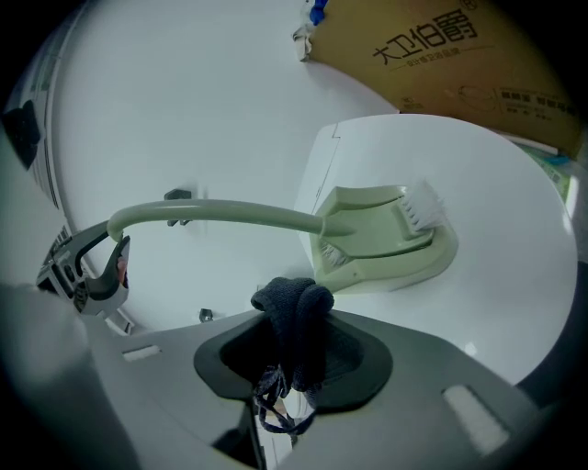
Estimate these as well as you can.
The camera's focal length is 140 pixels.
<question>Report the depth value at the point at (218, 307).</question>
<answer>117.9 centimeters</answer>
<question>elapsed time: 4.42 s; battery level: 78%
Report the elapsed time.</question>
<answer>The elapsed time is 4.42 s.</answer>
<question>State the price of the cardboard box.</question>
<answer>Can't tell from the photo.</answer>
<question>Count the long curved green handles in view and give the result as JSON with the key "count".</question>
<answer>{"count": 1}</answer>
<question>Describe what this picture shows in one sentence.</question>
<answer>A wide-angle view from a gripper shows a pale green long-handled brush and its matching holder on a smooth white surface, with a brown cardboard box printed with Chinese characters behind.</answer>
